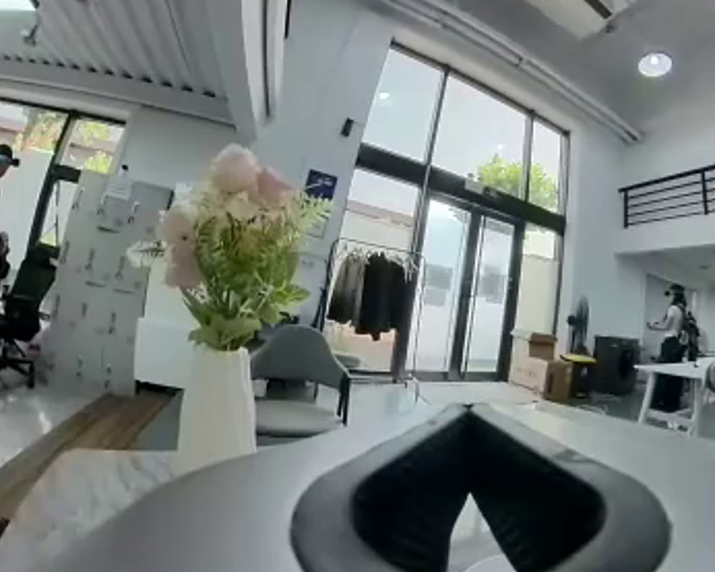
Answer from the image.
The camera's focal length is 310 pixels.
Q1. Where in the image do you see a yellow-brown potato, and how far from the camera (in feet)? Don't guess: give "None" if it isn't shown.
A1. None

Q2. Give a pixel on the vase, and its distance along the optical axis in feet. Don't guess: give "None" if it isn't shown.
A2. (215, 389), 0.9 feet

